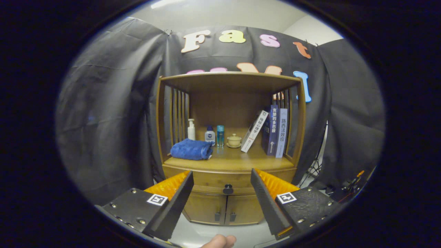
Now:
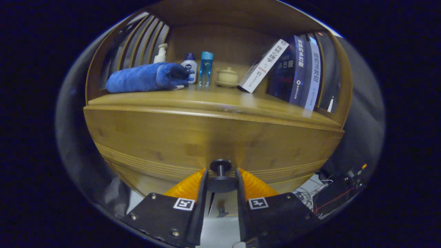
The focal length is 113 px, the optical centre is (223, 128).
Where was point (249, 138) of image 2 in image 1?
[237, 179]
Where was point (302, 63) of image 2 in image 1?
[274, 129]
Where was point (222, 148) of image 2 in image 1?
[229, 182]
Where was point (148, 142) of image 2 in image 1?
[203, 181]
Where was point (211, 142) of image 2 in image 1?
[225, 180]
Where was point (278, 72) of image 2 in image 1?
[264, 132]
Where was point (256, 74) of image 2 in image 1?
[248, 142]
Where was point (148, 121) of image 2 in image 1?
[204, 175]
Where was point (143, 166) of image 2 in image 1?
[198, 190]
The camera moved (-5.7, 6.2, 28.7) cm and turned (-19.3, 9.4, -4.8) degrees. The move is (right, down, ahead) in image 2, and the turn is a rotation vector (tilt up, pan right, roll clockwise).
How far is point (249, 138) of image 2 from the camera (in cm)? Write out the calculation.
In image 1: (237, 179)
Lens distortion: too large to triangulate
Estimated depth ≈ 12.3 cm
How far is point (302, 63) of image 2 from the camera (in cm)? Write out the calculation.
In image 1: (274, 129)
Lens distortion: too large to triangulate
Estimated depth ≈ 19.5 cm
